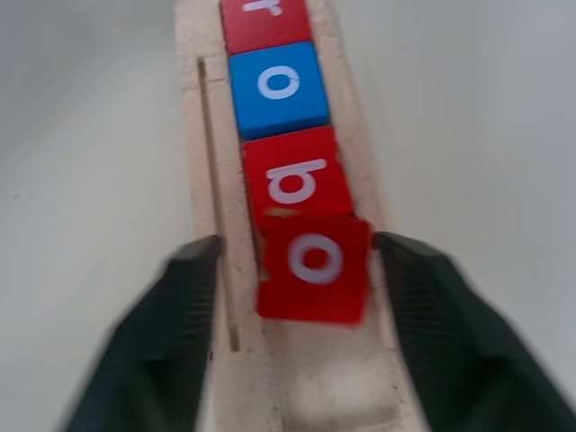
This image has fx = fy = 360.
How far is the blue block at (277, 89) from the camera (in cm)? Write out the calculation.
Real size ≈ 3.2 cm
Edges: (234, 99), (321, 81)
Size in pixels = √((321 - 234)² + (99 - 81)²) = 89 px
Distance = focal length · real size / size in pixels = 360 · 3.2 / 89 = 12.9 cm
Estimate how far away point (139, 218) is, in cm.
12.9
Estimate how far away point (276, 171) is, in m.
0.118
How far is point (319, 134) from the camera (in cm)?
12.0
